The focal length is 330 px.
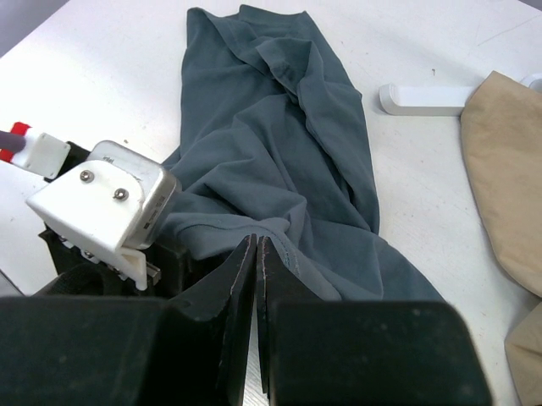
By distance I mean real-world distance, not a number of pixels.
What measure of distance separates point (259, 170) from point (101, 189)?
0.181 metres

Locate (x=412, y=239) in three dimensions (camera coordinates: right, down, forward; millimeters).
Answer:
(157, 35, 367)

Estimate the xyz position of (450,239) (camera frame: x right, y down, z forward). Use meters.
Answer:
(0.199, 0.035, 0.364)

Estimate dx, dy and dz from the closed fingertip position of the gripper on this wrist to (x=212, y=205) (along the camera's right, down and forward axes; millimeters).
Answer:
(-45, -18, 145)

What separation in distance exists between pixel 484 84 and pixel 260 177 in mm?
291

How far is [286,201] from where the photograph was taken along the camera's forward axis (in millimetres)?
301

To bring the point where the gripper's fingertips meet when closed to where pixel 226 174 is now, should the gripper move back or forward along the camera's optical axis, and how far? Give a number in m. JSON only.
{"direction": "forward", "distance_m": 0.150}

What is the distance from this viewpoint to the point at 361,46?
0.448 m

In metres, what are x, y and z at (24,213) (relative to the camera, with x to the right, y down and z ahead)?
(-0.303, 0.007, 0.402)

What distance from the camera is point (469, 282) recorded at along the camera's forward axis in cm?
35.0

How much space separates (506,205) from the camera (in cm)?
35.9

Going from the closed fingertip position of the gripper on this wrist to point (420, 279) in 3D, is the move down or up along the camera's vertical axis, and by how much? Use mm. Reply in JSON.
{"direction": "down", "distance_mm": 55}

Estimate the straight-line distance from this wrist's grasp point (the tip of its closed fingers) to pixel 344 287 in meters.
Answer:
0.162

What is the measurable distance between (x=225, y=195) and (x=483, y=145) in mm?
308

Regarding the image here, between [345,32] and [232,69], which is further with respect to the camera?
[345,32]

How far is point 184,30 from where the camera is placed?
0.473 metres

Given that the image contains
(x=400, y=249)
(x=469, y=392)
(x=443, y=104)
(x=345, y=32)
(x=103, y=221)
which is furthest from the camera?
(x=345, y=32)

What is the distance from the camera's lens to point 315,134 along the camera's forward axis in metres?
0.350

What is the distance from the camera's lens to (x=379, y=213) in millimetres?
358

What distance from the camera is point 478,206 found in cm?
37.0

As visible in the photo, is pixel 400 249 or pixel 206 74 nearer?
pixel 400 249

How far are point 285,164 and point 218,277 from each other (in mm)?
262

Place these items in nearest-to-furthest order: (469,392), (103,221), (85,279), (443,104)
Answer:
(469,392)
(103,221)
(85,279)
(443,104)

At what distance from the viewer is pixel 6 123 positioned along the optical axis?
1.451 ft

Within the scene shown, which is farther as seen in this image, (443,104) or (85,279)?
(443,104)

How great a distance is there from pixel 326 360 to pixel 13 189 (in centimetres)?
50.4

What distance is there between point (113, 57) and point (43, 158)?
0.393m
